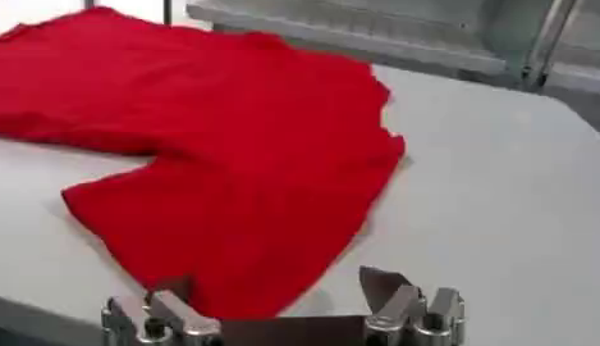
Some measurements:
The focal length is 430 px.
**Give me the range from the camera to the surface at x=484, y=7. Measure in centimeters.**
Around 144.3 centimeters.

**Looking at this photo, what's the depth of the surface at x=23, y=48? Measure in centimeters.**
Around 52.0 centimeters.

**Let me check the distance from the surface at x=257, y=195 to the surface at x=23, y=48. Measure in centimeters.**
42.1 centimeters

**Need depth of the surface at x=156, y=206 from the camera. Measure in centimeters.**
It's roughly 28.2 centimeters from the lens.

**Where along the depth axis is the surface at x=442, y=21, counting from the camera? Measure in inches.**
58.5 inches, roughly.

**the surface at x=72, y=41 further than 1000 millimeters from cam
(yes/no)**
No

